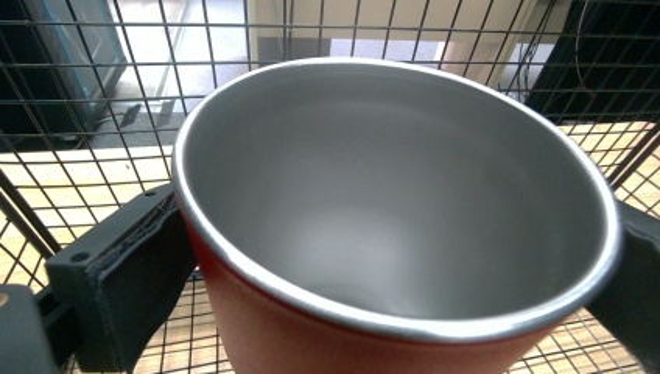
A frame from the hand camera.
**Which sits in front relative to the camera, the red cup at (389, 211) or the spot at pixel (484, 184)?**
the spot at pixel (484, 184)

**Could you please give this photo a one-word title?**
Cup

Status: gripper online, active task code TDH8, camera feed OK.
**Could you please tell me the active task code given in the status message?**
The code is TDH8.

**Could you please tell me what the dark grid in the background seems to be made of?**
It seems to be made of metal wire.

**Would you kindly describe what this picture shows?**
A gripper's dark jaws are on either side of an empty red cup with a grey interior and a shiny rim, in front of a black wire grid.

